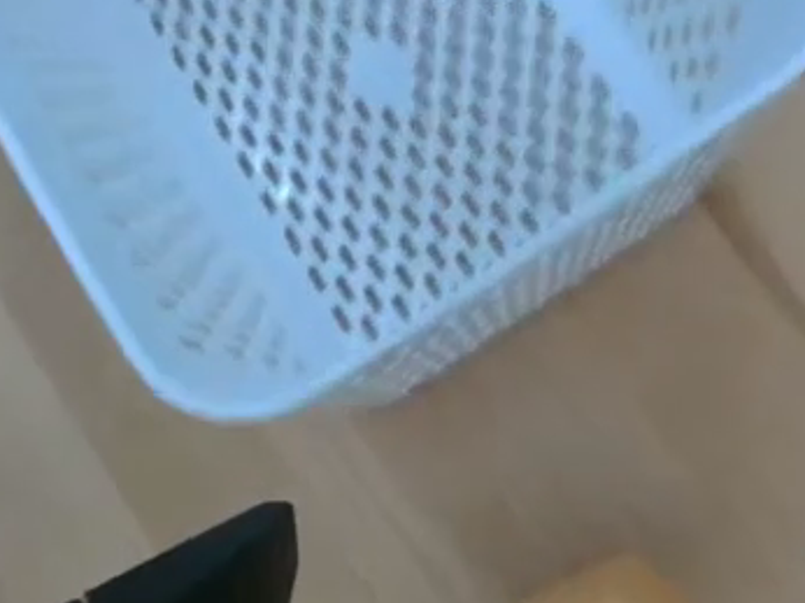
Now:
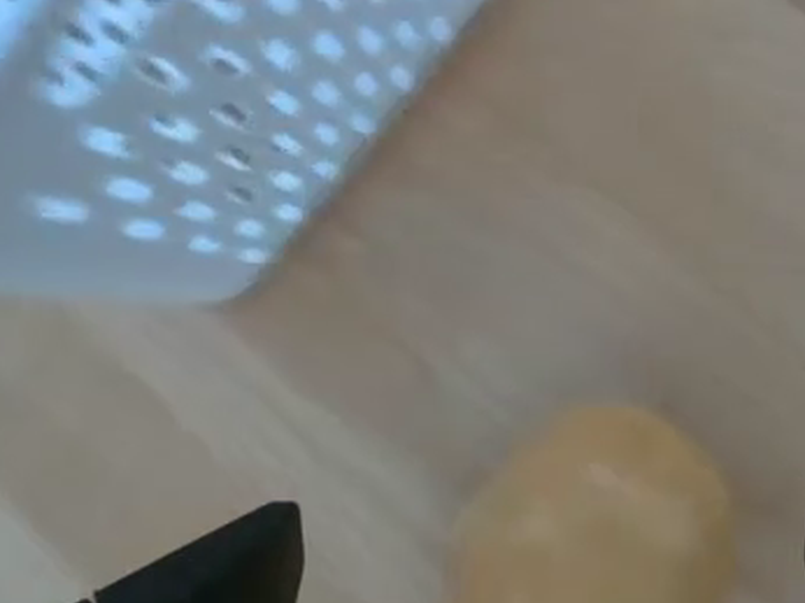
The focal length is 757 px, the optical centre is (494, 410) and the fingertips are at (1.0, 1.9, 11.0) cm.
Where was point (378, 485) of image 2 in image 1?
[452, 581]
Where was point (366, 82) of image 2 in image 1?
[520, 292]
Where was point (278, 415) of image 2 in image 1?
[386, 512]
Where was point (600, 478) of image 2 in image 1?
out of view
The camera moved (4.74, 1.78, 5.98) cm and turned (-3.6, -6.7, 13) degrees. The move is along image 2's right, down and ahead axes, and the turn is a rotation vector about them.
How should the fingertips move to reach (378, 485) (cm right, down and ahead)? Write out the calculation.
Match in image 1: (452, 581)
Lens distortion: small
Without the rotation = (452, 581) rotated by (3.6, 6.7, -13) degrees = (574, 527)
Parallax in x = 574 - 378 = 196 px
Pixels from centre = 574 - 494 = 80 px
Depth = (focal length * move right - pixels from centre * move ahead) / parallax = (757 * 4.74 - 80 * 5.98) / 196 = (3588.18 - 478.4) / 196 = 3109.78 / 196 = 15.9 cm
Right of the camera = (x - centre x) * depth / focal length = (378 - 494) * 15.9 / 757 = -2.4 cm
Down from the camera = (y - centre y) * depth / focal length = (485 - 410) * 15.9 / 757 = 1.6 cm
From the fingertips = (right, down, depth) - fingertips = (-2.4, 1.6, 15.9) - (1.0, 1.9, 11.0) = (-3.4, -0.3, 4.9) cm
If I closed now, would that point be between the fingertips? no
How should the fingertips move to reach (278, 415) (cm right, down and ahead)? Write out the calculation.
Match in image 1: (386, 512)
Lens distortion: small
Without the rotation = (386, 512) rotated by (3.6, 6.7, -13) degrees = (495, 475)
Parallax in x = 495 - 278 = 217 px
Pixels from centre = 495 - 494 = 1 px
Depth = (focal length * move right - pixels from centre * move ahead) / parallax = (757 * 4.74 - 1 * 5.98) / 217 = (3588.18 - 5.98) / 217 = 3582.2 / 217 = 16.5 cm
Right of the camera = (x - centre x) * depth / focal length = (278 - 494) * 16.5 / 757 = -4.7 cm
Down from the camera = (y - centre y) * depth / focal length = (415 - 410) * 16.5 / 757 = 0.1 cm
From the fingertips = (right, down, depth) - fingertips = (-4.7, 0.1, 16.5) - (1.0, 1.9, 11.0) = (-5.7, -1.8, 5.5) cm
If I closed now, would that point be between the fingertips? no
